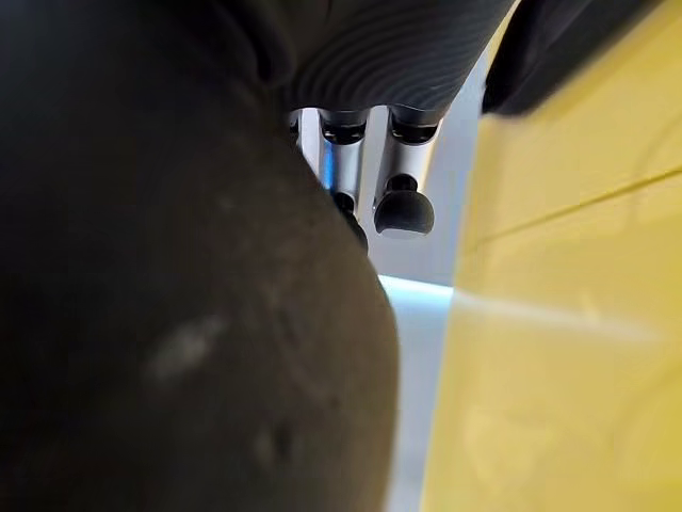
Which lies at a shorter distance from the camera: the point at x=277, y=299 or the point at x=408, y=139? Answer in JSON.
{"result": "point at x=277, y=299"}
For my depth test, please say which of the point at x=423, y=225 and the point at x=297, y=453 is the farther object. Answer in JSON.
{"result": "point at x=423, y=225"}
Give me the direct distance from the point at x=270, y=97 to the point at x=423, y=225. Answer in metres. Answer in JSON.
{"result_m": 0.080}
is the camera less than 0.01 m away from the point at x=68, y=408
Answer in JSON.
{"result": false}
How far does the point at x=352, y=281 lie from the point of view of this shot in metres? Answer in JSON.
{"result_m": 0.061}
